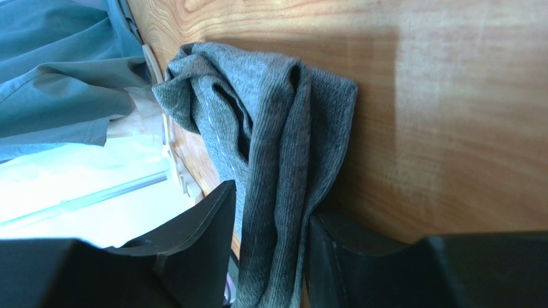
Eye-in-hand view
Estimate depth: point (63, 200). About 59.9 centimetres.
From where the camera sits, does point (310, 239) lie nearer than point (47, 60)? Yes or no? Yes.
camera to point (329, 32) distance pls About 9.1 centimetres.
What's the depth of point (229, 108) in this frame? About 14.3 centimetres.
Give me the range from the camera to point (470, 93). About 6.1 centimetres.
If I drew a straight line from point (470, 93) to point (329, 32), how long would it be? About 4.6 centimetres.
